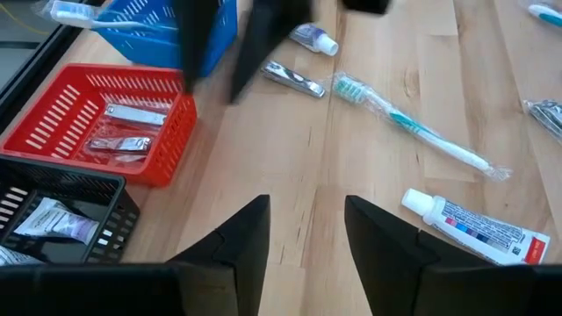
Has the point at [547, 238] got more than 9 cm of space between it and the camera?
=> Yep
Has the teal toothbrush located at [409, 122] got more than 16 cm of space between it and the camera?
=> Yep
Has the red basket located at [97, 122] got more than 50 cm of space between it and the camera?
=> Nope
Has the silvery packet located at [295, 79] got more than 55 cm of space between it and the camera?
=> Nope
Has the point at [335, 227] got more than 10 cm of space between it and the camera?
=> Yep
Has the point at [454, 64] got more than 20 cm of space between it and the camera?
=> Yep
